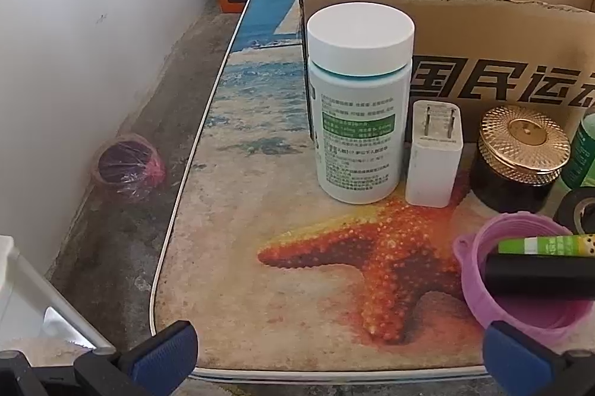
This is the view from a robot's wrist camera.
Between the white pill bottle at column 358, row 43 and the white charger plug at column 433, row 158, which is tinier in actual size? white charger plug
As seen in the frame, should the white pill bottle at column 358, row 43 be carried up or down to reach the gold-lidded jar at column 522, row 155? down
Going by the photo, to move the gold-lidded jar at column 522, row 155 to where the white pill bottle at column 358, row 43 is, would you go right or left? left
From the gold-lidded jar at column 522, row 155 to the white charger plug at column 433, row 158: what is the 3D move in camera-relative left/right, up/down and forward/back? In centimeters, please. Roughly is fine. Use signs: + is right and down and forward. [-5, +0, +1]
